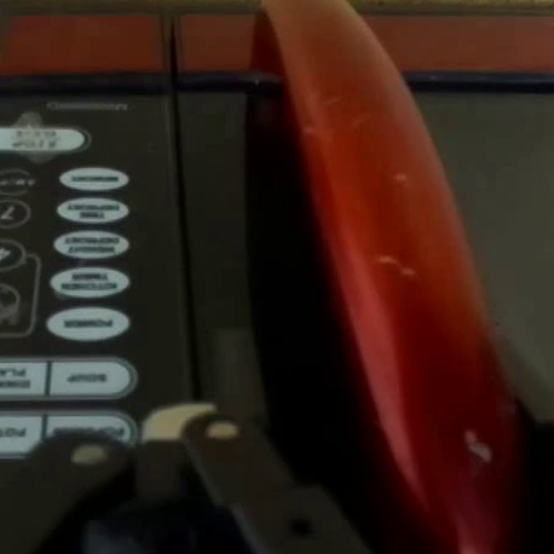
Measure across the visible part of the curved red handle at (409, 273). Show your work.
Actual size ~ 2.4 cm
Endpoints: (333, 295), (471, 256)
Size in pixels = sqrt((471 - 333)**2 + (295 - 256)**2) = 143 px
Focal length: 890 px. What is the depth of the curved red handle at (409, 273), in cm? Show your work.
Depth = focal length * actual size / size in pixels = 890 * 2.4 / 143 = 14.9 cm
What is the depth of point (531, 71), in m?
0.257
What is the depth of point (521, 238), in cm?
21.6
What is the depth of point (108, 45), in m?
0.268
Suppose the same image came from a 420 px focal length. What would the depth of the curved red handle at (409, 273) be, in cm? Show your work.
Depth = focal length * actual size / size in pixels = 420 * 2.4 / 143 = 7.0 cm
